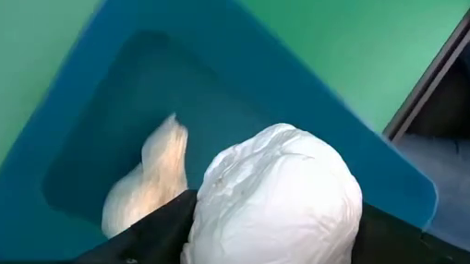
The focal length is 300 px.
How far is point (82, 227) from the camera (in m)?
0.169
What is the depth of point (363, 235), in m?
0.080
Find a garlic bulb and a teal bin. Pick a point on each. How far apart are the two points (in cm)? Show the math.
Garlic bulb: pixel (155, 182), depth ≈ 14.4 cm
Teal bin: pixel (174, 53), depth ≈ 16.3 cm
Gap across the image ≈ 6.9 cm
Depth gap = 16.3 - 14.4 = 1.9 cm
Total distance = √(gap across the image² + depth gap²) = √(6.9² + 1.9²) = 7.2 cm
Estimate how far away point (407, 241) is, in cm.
6.9
